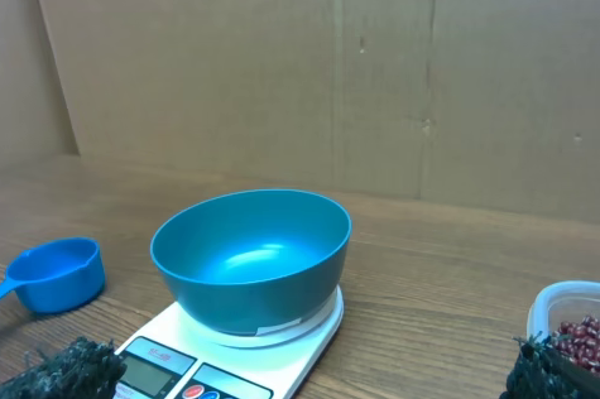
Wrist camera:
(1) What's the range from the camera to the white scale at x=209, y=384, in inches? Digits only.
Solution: 11.9
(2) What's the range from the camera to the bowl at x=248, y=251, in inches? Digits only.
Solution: 16.5
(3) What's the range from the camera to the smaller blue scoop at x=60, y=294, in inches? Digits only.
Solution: 16.0
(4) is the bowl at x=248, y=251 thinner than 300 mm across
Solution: yes
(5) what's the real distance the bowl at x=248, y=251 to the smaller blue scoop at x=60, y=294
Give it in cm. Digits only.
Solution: 19.2
